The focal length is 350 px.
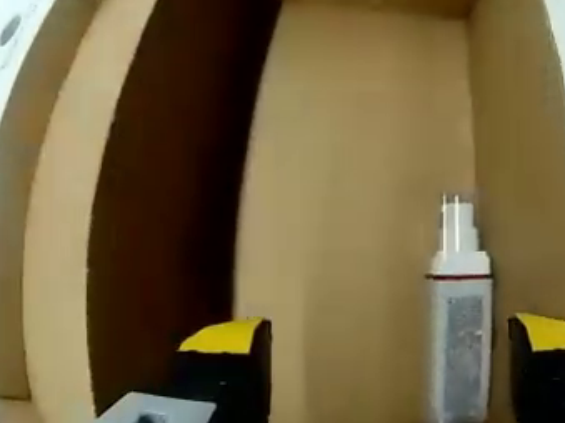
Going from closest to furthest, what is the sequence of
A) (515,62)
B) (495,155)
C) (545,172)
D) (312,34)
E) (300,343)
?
(545,172)
(515,62)
(495,155)
(300,343)
(312,34)

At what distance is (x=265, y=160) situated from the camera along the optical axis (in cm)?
18.8

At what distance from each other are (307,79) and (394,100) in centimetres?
5.1

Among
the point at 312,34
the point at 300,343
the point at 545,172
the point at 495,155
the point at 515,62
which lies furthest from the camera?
the point at 312,34

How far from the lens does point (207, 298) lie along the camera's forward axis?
0.17 metres

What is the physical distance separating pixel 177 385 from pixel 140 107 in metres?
0.09

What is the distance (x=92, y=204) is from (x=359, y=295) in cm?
12.7

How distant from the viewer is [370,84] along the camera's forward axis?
7.27 inches

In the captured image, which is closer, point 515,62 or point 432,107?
point 515,62

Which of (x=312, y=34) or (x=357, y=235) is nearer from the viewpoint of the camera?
(x=357, y=235)

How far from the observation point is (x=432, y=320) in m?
0.14

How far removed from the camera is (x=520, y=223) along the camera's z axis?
11.6 centimetres

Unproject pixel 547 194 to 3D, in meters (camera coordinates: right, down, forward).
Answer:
(0.090, -0.004, 0.096)

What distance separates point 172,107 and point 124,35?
0.126ft

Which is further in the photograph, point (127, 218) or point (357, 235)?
point (357, 235)

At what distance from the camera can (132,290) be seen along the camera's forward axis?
0.397 feet

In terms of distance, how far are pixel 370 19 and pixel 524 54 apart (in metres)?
0.11

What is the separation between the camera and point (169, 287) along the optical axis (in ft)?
0.47

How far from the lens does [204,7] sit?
0.14m

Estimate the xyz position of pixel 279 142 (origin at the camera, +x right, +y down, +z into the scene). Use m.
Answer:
(-0.002, -0.037, 0.188)

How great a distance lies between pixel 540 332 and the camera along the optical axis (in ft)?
0.26

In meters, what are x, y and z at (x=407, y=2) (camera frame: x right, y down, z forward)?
(0.070, -0.129, 0.179)

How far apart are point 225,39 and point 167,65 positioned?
55 millimetres
